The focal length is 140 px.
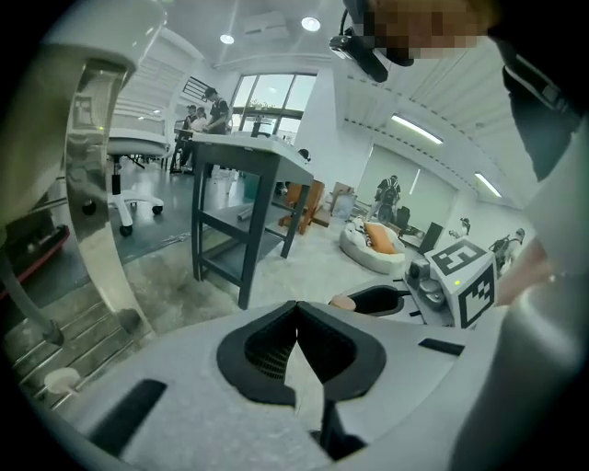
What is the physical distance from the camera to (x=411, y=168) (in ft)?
11.225

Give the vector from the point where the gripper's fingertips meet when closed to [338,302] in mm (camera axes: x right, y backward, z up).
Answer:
(43, -38, -27)

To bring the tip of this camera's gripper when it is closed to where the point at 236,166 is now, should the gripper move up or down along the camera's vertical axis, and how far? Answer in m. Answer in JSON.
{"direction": "up", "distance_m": 0.288}

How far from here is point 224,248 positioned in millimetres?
823

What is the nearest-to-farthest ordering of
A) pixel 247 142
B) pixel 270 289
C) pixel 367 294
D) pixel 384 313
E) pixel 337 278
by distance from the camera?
1. pixel 384 313
2. pixel 367 294
3. pixel 247 142
4. pixel 270 289
5. pixel 337 278

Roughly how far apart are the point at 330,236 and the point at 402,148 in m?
4.042

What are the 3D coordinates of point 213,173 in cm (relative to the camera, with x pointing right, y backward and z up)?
(-170.1, -253.6, 125.0)

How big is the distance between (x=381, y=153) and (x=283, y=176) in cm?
477.3

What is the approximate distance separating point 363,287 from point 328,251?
153.8cm

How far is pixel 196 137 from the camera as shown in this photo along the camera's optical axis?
422mm

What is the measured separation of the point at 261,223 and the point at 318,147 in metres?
4.482

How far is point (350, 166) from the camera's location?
393.8 centimetres

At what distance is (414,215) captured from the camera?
369.5cm

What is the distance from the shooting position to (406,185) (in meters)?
3.602

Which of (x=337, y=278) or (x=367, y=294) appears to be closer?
(x=367, y=294)

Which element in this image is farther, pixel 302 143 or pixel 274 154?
pixel 302 143

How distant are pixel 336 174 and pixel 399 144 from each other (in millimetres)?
2318

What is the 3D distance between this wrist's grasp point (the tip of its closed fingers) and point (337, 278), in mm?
1211

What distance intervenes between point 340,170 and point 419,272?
4593 millimetres

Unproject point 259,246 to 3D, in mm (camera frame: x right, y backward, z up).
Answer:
(-133, -513, -53)

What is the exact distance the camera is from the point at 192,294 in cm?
62.9

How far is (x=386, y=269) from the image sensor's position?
1.454 m

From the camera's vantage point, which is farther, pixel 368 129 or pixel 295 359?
pixel 368 129

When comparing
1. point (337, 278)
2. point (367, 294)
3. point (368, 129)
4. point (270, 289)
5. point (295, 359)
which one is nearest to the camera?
point (367, 294)

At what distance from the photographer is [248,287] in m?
0.596

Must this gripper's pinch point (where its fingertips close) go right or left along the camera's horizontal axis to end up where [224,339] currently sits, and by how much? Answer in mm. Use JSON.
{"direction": "left", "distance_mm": 43}

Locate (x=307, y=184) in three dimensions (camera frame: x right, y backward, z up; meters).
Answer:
(0.092, -0.922, 0.335)
